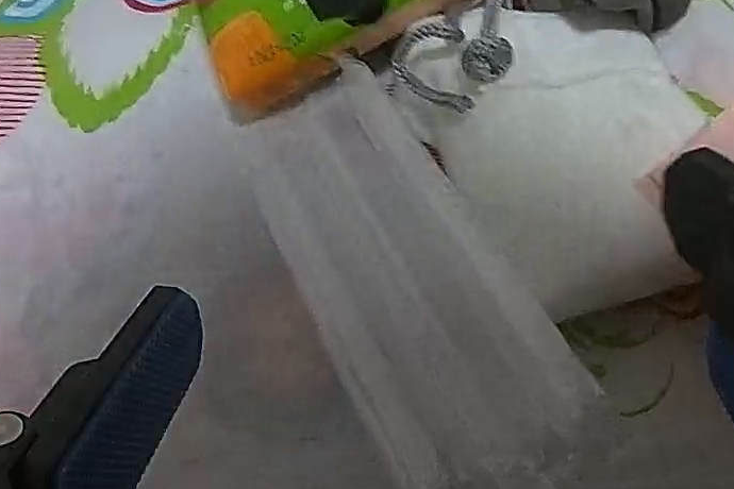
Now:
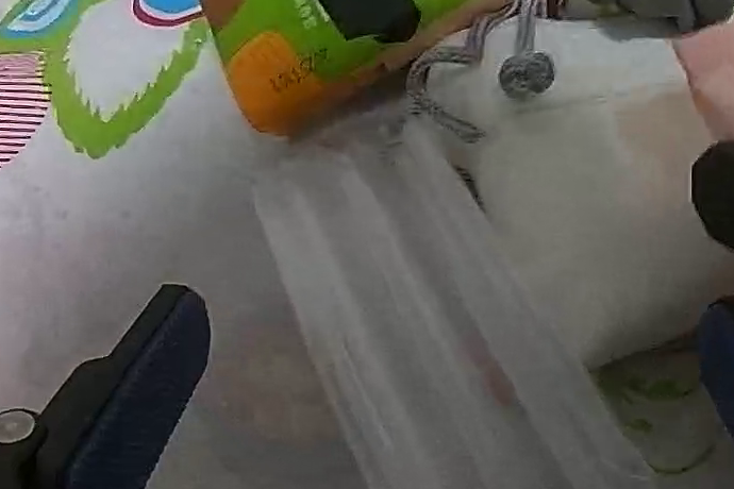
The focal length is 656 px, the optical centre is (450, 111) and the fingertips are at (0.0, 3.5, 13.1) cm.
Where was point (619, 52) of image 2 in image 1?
[582, 41]
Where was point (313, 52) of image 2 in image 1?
[289, 32]
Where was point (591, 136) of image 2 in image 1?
[553, 116]
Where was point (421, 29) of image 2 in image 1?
[390, 13]
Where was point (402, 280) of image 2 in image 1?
[377, 242]
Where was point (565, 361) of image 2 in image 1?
[524, 309]
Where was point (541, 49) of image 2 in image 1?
[504, 35]
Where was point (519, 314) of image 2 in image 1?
[485, 273]
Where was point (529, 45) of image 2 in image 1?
[492, 31]
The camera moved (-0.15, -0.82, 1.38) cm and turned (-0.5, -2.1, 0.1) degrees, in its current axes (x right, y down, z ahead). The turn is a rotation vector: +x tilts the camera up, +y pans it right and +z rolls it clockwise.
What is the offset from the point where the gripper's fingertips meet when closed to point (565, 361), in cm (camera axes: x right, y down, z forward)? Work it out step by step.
Match in image 1: (524, 309)
Lens distortion: too large to triangulate
Estimated depth: about 12.1 cm
Right of the camera: about 2.3 cm
Down from the camera: about 4.9 cm
Offset = (right, down, depth) - fingertips = (2.3, 4.9, 12.1) - (0.0, 3.5, 13.1) = (2.3, 1.4, -1.0) cm
Between the fingers? maybe
